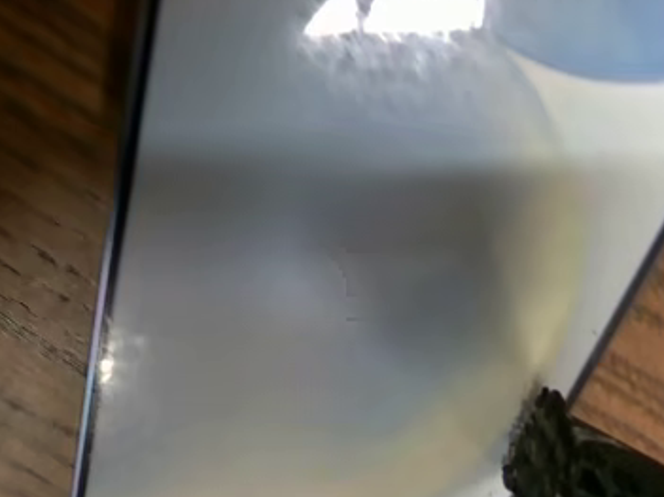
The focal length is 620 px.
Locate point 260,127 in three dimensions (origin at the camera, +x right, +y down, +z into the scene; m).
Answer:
(-0.009, -0.015, 0.073)

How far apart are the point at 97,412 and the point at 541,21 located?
79 mm

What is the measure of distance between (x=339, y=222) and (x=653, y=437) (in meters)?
0.083

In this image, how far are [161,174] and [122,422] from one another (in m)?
0.040

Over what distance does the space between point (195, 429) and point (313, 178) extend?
0.044 meters

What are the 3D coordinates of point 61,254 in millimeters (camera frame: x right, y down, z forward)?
(-37, 1, 80)

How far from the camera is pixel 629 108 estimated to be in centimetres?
8.3

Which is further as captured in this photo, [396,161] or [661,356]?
[661,356]

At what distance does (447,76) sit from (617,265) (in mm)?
41

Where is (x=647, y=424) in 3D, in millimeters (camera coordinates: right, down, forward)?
(57, 32, 124)

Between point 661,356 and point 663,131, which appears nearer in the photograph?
point 663,131

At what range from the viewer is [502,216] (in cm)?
8.6

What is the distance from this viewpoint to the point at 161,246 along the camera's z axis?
78mm

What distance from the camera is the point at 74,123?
7.2 centimetres

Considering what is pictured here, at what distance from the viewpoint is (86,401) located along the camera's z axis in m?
0.088

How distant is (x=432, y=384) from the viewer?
98 mm

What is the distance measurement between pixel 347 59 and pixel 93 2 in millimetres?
30

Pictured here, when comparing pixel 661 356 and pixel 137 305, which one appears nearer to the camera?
pixel 137 305

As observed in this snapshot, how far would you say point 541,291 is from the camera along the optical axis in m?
0.094

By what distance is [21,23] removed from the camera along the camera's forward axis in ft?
0.214

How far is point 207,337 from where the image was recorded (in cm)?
8.6
